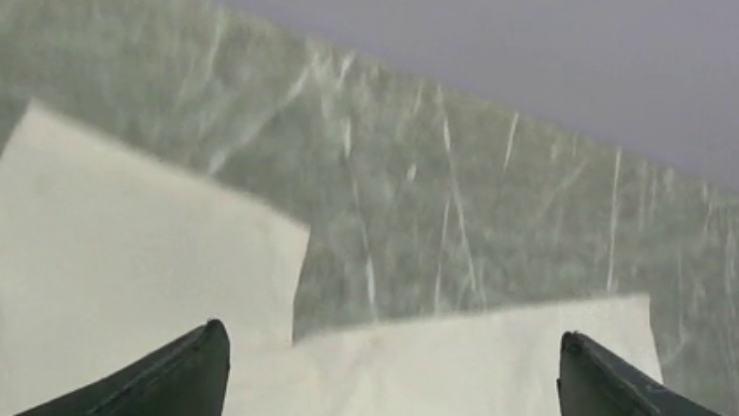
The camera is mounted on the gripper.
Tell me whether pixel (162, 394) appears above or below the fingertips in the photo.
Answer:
Below.
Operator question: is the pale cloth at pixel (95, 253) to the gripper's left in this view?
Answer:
Yes.
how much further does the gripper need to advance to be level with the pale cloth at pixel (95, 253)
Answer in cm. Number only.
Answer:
16.8
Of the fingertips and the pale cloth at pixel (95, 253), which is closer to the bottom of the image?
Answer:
The fingertips.
